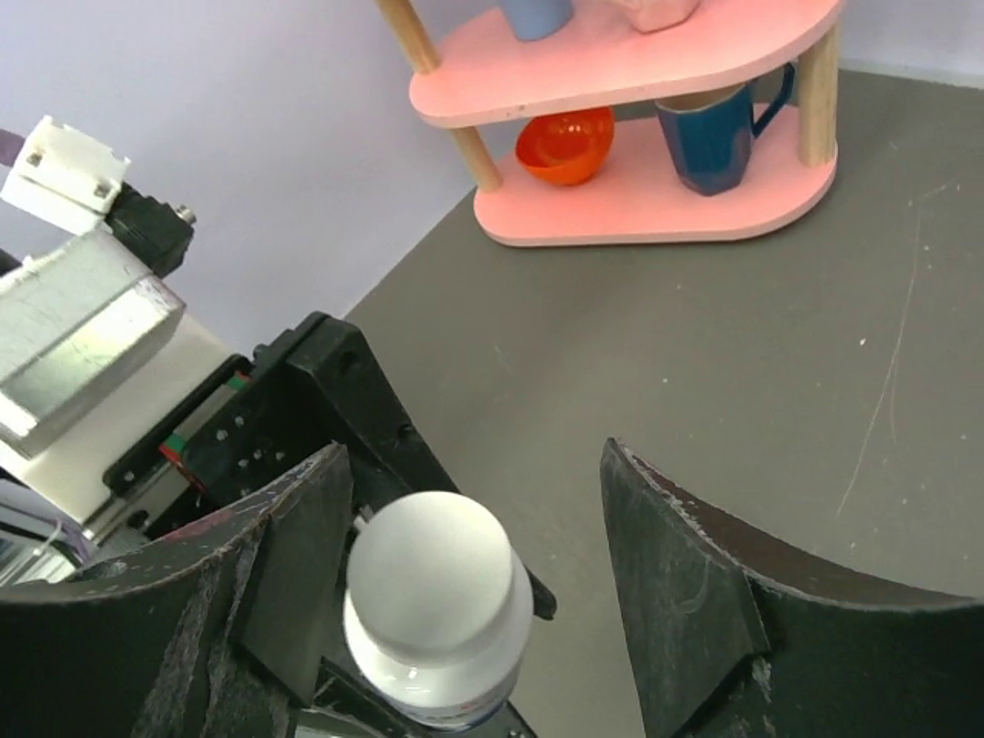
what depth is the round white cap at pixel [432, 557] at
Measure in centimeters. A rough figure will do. 14
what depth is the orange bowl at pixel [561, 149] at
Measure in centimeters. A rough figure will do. 68
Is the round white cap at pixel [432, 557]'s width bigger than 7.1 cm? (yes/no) No.
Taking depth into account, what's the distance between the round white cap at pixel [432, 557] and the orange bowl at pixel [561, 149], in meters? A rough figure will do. 0.62
